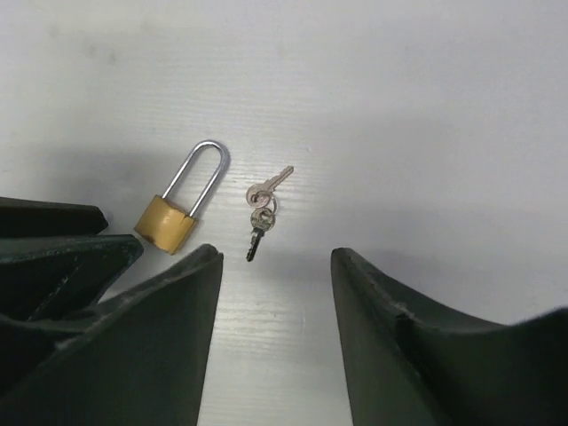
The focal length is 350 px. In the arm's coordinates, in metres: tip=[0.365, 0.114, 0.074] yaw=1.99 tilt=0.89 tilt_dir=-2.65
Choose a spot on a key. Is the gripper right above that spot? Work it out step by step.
Key: at (259, 194)
Where the gripper would land: (288, 242)
Offset right in the picture ≈ -0.018 m
Offset up in the picture ≈ 0.029 m
Picture right, in the arm's axes = (cos(yaw), sin(yaw)) = (cos(1.99), sin(1.99)) = (-0.407, 0.913)
Picture up, in the arm's axes = (-sin(yaw), cos(yaw)) = (-0.913, -0.407)
Move = offset right × picture right + offset up × picture up = -0.018 × (-0.407, 0.913) + 0.029 × (-0.913, -0.407) = (-0.019, -0.028) m
New position = tip + move = (0.365, 0.114) + (-0.019, -0.028) = (0.346, 0.086) m
Distance to move = √((-0.019)² + (-0.028)²) = 0.034 m
Lined up (within 0.02 m)? 0.034 ≥ 0.02, so no
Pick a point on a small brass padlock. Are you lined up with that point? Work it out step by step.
Small brass padlock: at (164, 224)
Where the gripper would land: (288, 242)
Offset right in the picture ≈ -0.075 m
Offset up in the picture ≈ 0.011 m
Picture right, in the arm's axes = (cos(yaw), sin(yaw)) = (cos(1.99), sin(1.99)) = (-0.407, 0.913)
Picture up, in the arm's axes = (-sin(yaw), cos(yaw)) = (-0.913, -0.407)
Move = offset right × picture right + offset up × picture up = -0.075 × (-0.407, 0.913) + 0.011 × (-0.913, -0.407) = (0.020, -0.073) m
New position = tip + move = (0.365, 0.114) + (0.020, -0.073) = (0.385, 0.041) m
Distance to move = √(0.020² + (-0.073)²) = 0.076 m
Lined up (within 0.02 m)? 0.076 ≥ 0.02, so no
